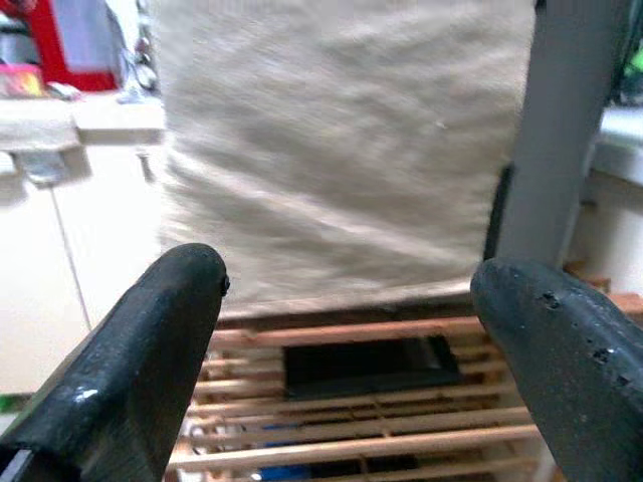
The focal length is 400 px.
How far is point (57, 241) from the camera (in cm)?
87.6
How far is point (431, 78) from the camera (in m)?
0.323
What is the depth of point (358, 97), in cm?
32.3
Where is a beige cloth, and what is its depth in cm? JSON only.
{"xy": [343, 130], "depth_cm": 33.3}
